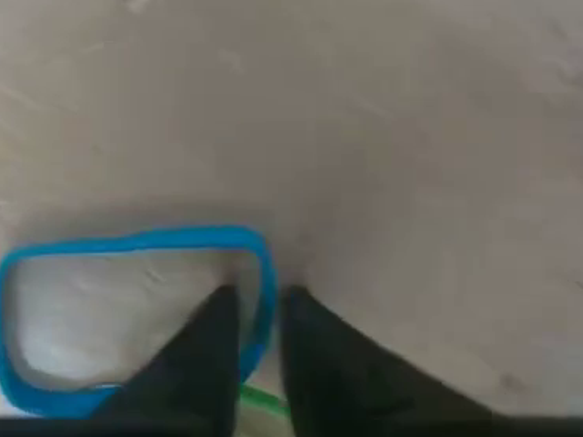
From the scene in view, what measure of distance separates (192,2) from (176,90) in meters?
0.014

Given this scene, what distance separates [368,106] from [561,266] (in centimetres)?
5.1

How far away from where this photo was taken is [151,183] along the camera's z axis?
8.8cm

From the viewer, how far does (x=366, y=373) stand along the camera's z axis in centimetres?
6.7

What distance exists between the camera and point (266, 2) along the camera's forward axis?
0.078m

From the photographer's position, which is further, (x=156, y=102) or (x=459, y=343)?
(x=459, y=343)

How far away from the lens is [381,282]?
102 mm

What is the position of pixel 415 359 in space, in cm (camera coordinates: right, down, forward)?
(2.5, 3.0, 11.1)

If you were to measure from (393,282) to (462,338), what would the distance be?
0.070ft

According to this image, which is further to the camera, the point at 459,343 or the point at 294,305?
the point at 459,343

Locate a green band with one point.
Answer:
(261, 411)

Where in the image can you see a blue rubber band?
(131,312)

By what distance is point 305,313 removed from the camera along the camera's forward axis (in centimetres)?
8.6

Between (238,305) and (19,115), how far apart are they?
0.162ft

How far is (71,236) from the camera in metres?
0.090

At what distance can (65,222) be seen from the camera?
0.291ft

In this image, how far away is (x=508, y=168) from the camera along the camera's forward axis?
95mm

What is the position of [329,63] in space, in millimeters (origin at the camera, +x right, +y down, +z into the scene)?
(6, -25, 83)
